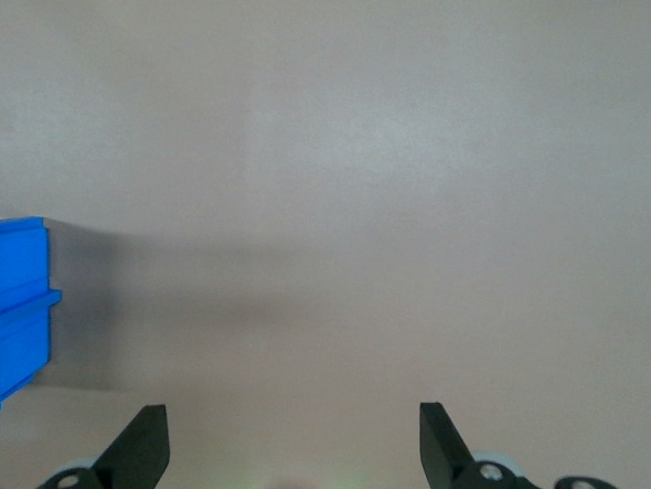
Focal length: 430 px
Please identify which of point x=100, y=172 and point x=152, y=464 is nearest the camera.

Point x=152, y=464

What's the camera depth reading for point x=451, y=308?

69.7 cm

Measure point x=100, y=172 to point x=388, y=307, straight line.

49.8 cm

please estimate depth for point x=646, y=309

70.5 cm

